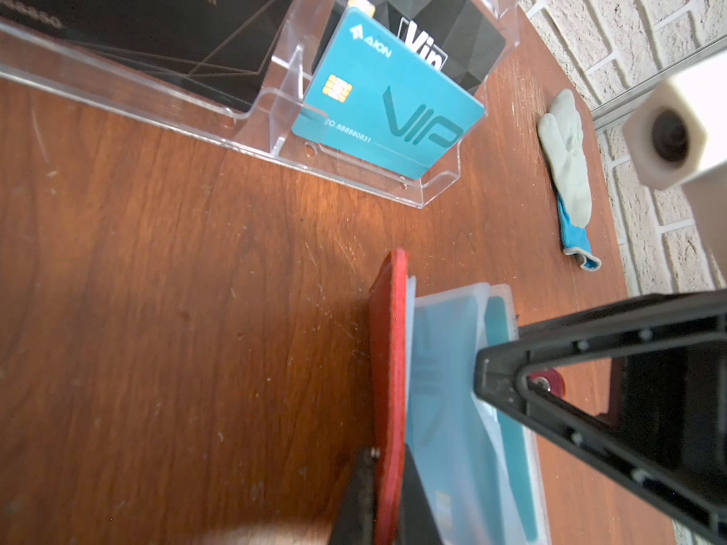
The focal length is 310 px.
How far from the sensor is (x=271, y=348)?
0.122 meters

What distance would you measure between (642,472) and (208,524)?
131mm

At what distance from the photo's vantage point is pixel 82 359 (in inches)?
3.59

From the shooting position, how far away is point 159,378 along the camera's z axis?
0.327ft

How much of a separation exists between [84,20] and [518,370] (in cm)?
16.8

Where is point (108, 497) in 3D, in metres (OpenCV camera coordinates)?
(-0.070, 0.058, 0.087)

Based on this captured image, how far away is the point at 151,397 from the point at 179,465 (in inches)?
0.86

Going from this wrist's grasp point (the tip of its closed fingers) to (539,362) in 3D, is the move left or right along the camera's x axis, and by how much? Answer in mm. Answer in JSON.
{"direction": "right", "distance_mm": 51}

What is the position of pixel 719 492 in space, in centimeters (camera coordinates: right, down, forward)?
(9.1, 5.2, 6.9)

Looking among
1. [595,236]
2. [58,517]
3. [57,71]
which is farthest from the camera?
[595,236]

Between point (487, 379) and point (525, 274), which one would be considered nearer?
point (487, 379)

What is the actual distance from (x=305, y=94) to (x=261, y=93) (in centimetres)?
1.8

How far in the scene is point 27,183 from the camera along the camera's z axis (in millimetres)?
94

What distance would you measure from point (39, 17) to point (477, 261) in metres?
0.232

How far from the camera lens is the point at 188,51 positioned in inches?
4.43

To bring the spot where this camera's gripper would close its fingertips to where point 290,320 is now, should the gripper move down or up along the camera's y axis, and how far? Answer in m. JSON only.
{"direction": "up", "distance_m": 0.035}

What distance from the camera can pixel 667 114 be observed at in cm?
10.0

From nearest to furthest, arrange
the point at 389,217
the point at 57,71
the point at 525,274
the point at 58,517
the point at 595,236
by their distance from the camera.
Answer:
the point at 58,517 → the point at 57,71 → the point at 389,217 → the point at 525,274 → the point at 595,236

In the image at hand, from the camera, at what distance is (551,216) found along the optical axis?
1.138ft

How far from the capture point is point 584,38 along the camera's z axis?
48.0cm

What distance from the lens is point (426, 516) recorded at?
0.205 feet

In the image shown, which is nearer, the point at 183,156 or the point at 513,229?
the point at 183,156

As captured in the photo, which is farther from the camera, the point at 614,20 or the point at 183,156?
the point at 614,20

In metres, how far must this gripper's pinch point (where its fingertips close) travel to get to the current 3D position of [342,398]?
0.046

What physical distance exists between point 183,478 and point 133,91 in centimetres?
12.2

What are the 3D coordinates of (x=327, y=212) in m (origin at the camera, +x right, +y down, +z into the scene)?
(-0.017, -0.027, 0.154)

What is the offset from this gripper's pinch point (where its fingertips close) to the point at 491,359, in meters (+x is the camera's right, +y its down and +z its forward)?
(0.037, -0.027, 0.007)
